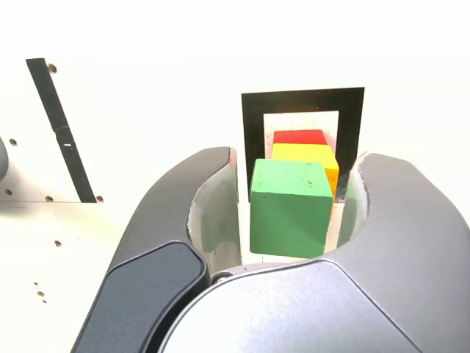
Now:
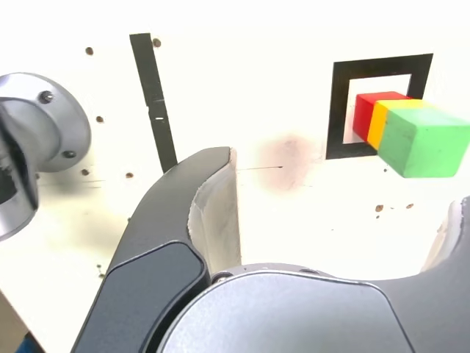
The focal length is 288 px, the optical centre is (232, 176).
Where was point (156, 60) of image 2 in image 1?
[54, 86]
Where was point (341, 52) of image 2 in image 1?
[248, 82]
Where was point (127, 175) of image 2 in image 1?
[46, 198]
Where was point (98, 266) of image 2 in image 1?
[35, 283]
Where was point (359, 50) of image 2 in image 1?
[269, 80]
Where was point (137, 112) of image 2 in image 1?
[46, 137]
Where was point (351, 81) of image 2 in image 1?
[265, 115]
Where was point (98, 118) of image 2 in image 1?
[11, 140]
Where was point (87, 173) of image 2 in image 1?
[10, 192]
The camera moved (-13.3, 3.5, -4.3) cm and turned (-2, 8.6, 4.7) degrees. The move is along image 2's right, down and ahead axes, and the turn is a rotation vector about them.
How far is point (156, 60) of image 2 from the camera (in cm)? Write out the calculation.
Match in image 1: (54, 86)
Lens distortion: small
Without the rotation = (54, 86) rotated by (2, -8.6, -4.7) degrees = (-24, 82)
Parallax in x = -24 − 156 = -180 px
Pixels from centre = -24 − 232 = -256 px
Depth = (focal length × move right − pixels from centre × move ahead) / parallax = (288 × (-13.3) − (-256) × (-4.3)) / (-180) = (-3830.4 − 1100.8) / (-180) = -4931.2 / (-180) = 27.4 cm
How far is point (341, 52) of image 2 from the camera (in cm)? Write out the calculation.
Match in image 1: (248, 82)
Lens distortion: small
Without the rotation = (248, 82) rotated by (2, -8.6, -4.7) degrees = (196, 71)
Parallax in x = 196 − 341 = -145 px
Pixels from centre = 196 − 232 = -36 px
Depth = (focal length × move right − pixels from centre × move ahead) / parallax = (288 × (-13.3) − (-36) × (-4.3)) / (-145) = (-3830.4 − 154.8) / (-145) = -3985.2 / (-145) = 27.5 cm
